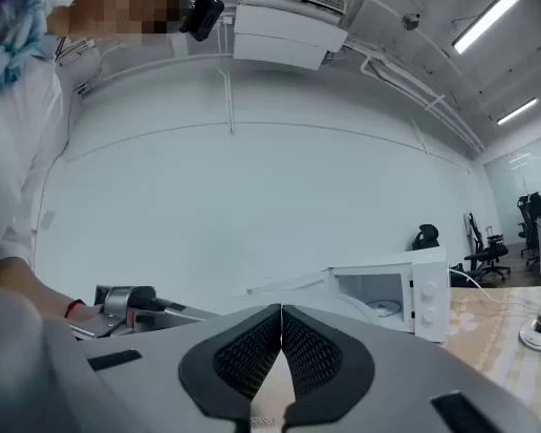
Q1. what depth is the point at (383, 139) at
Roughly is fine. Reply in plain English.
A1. About 146 cm.

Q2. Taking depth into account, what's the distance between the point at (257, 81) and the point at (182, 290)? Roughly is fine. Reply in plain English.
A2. They're about 188 cm apart.

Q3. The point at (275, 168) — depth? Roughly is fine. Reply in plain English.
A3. The depth is 112 cm.

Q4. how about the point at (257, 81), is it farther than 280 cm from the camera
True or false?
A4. false

